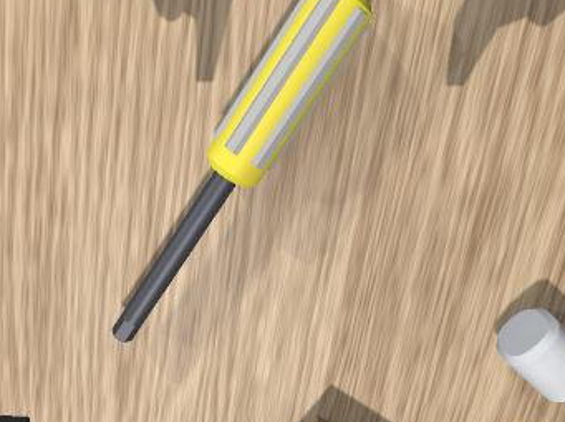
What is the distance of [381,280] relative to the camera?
23.1 centimetres

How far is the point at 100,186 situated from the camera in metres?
0.22

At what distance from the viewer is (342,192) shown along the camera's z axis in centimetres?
22.1

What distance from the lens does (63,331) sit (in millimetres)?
236

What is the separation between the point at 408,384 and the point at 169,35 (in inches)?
7.15

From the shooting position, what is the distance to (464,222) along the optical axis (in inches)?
8.84

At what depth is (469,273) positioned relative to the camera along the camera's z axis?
0.23 meters

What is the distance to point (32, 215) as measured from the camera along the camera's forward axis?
0.22 meters

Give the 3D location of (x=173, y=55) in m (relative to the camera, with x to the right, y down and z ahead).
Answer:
(-0.042, -0.060, 0.206)

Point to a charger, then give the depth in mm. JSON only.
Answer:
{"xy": [549, 358], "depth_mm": 210}

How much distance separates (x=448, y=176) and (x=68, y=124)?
154 millimetres

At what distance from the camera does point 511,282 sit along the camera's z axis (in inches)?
9.13

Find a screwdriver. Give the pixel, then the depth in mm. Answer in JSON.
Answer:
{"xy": [262, 121], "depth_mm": 189}

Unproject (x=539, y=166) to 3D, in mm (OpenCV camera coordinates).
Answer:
(102, -18, 219)
